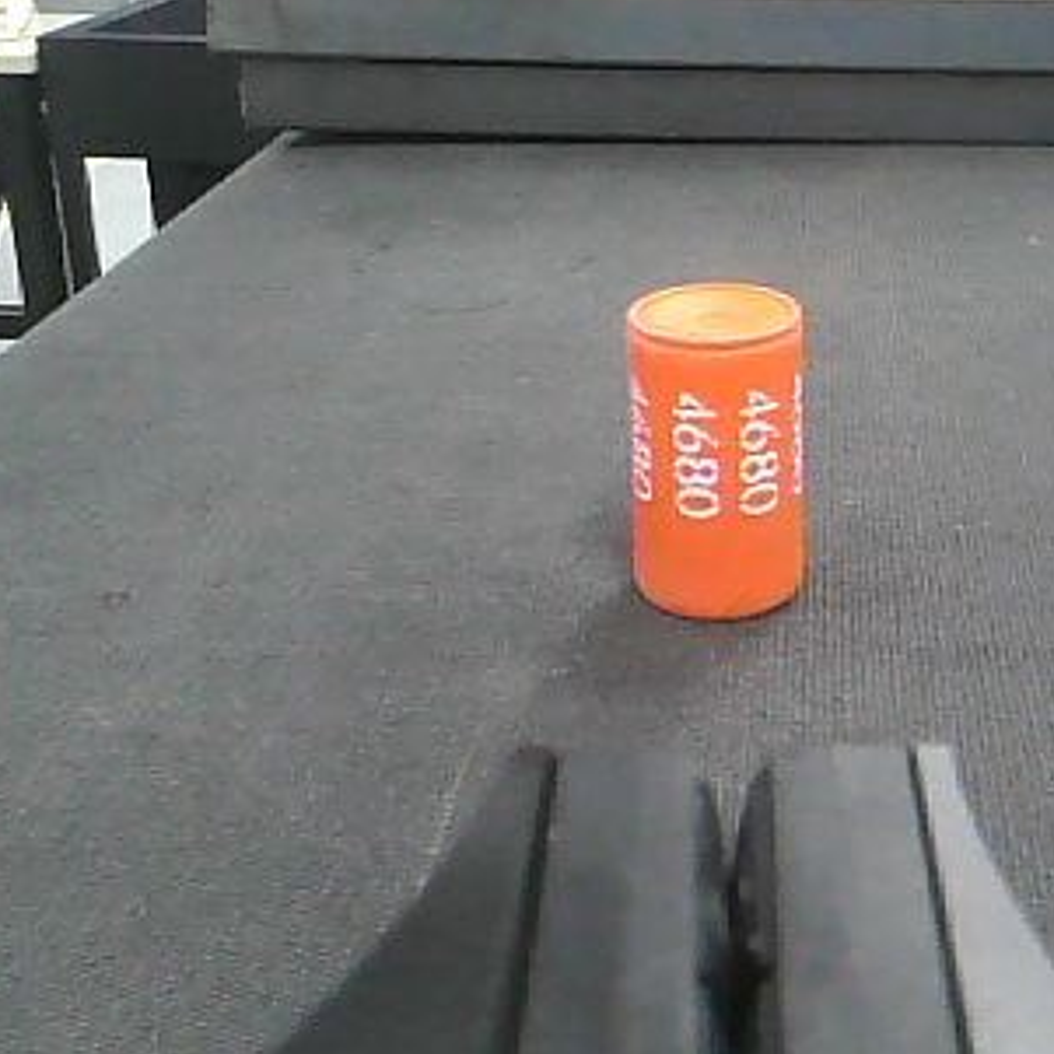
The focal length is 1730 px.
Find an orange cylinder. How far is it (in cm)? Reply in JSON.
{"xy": [716, 453], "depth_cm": 44.0}
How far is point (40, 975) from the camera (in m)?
0.34
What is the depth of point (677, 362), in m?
0.43
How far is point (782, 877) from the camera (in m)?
0.09
